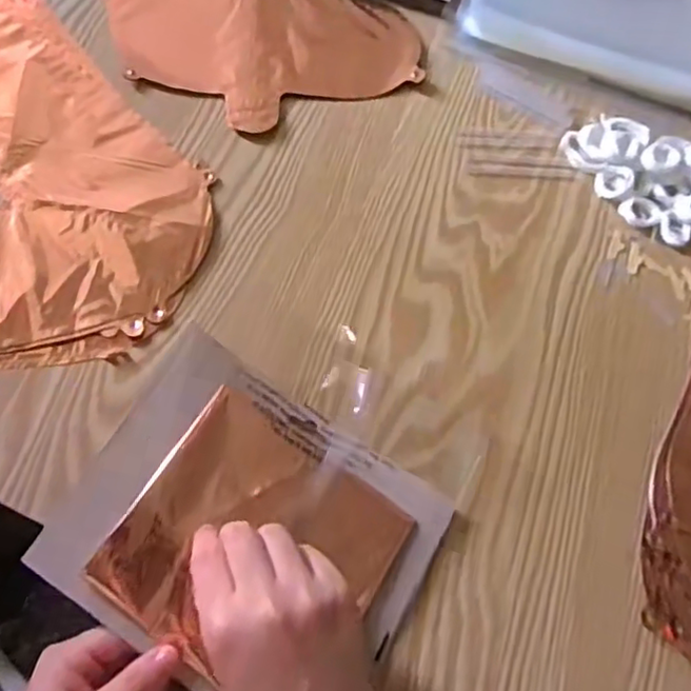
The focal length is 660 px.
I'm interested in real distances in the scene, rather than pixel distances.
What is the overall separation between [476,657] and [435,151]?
34.4 centimetres

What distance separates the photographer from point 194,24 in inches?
20.59

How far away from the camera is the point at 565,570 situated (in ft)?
1.464

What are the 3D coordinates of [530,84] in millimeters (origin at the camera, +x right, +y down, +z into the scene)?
(154, -223, 566)

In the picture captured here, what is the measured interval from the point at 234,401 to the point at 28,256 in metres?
0.181

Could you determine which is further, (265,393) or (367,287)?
(367,287)

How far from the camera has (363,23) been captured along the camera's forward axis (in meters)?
0.554

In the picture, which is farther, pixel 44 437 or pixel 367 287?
pixel 367 287

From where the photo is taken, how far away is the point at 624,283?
0.519m

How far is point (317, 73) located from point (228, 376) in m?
0.276

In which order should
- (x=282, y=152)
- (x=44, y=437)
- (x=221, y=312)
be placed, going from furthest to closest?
(x=282, y=152) → (x=221, y=312) → (x=44, y=437)

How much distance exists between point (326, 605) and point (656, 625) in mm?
224

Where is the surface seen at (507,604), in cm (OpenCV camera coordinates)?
(8.9, 14.7, 43.3)

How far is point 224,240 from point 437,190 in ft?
0.554

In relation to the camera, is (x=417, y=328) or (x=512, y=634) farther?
(x=417, y=328)

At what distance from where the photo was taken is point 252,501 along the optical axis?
0.399 meters

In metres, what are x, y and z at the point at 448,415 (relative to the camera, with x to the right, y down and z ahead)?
(0.063, 0.043, 0.462)

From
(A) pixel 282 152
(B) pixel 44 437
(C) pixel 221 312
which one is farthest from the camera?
(A) pixel 282 152

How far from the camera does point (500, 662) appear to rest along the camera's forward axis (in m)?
0.422

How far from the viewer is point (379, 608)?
0.408 metres

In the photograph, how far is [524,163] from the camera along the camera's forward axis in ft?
1.761

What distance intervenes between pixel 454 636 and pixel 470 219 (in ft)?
0.902

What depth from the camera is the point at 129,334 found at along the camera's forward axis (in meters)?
0.433
